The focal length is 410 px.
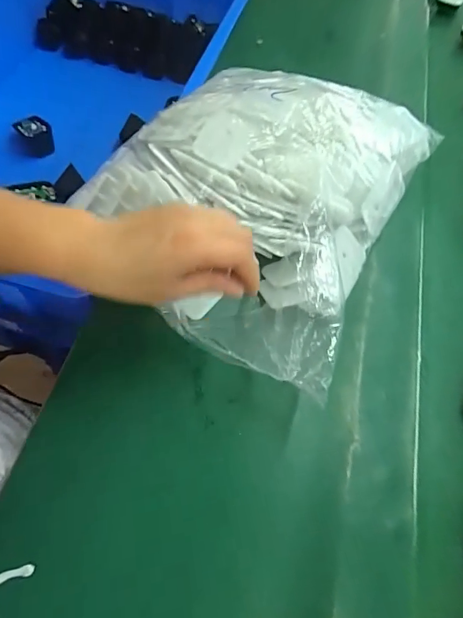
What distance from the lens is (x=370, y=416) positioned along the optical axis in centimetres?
34.2

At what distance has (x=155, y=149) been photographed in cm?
37.2

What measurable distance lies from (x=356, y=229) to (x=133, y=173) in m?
0.214

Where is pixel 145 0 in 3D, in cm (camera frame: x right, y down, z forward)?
(-14.7, -52.9, 70.7)

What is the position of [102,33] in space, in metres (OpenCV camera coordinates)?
(-0.226, -0.481, 0.720)

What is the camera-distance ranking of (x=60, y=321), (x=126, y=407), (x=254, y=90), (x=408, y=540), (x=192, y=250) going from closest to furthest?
1. (x=192, y=250)
2. (x=408, y=540)
3. (x=126, y=407)
4. (x=254, y=90)
5. (x=60, y=321)

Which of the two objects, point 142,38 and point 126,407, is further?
point 142,38

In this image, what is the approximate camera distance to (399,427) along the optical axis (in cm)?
33.6

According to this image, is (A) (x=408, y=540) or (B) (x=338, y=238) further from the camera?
(B) (x=338, y=238)

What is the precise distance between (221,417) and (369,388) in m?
0.129

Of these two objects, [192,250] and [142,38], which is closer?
[192,250]

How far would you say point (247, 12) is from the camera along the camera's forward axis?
0.643m

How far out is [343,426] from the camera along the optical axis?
0.335 meters

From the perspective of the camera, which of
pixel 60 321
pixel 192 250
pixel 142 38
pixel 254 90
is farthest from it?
pixel 142 38

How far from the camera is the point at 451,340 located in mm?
387

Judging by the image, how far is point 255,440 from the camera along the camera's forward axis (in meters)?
0.337

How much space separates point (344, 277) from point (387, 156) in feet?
0.414

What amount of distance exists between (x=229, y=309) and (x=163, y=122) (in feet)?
0.614

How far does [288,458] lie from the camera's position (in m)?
0.331

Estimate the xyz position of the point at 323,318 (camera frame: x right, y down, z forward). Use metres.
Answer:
(0.069, 0.007, 0.310)

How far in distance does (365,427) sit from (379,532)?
0.075m

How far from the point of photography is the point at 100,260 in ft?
0.849

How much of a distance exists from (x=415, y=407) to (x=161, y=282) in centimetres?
23.6
